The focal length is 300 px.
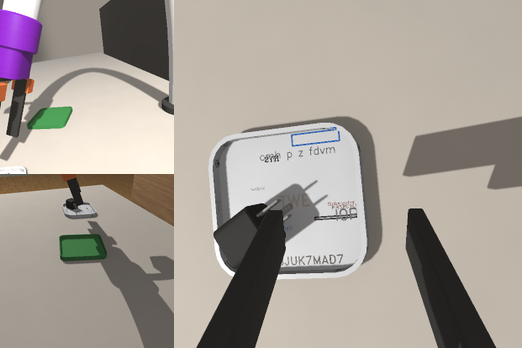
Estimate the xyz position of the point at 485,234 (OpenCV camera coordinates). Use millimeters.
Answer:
(91, 40, 200)

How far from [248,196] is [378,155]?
0.103 meters

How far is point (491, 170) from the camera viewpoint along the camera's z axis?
0.651 ft

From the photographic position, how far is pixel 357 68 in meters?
0.217

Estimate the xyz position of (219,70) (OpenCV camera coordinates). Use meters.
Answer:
(-0.101, -0.082, 0.241)

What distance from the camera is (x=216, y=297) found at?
0.244m

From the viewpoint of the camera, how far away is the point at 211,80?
243 mm

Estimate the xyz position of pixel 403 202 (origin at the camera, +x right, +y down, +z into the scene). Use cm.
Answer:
(3.9, 2.0, 21.1)

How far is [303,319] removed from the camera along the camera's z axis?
228 millimetres

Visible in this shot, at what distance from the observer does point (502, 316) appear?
198mm

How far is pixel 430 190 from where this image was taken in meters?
0.207

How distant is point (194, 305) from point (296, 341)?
8.8 cm

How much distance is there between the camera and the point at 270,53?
232 millimetres

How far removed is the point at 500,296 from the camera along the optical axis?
198 mm
